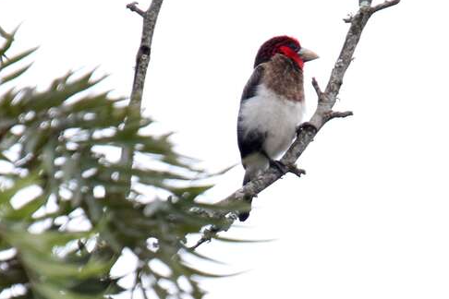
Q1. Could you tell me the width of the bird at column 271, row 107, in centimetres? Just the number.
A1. 5.3

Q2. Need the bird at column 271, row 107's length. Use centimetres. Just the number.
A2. 16.0

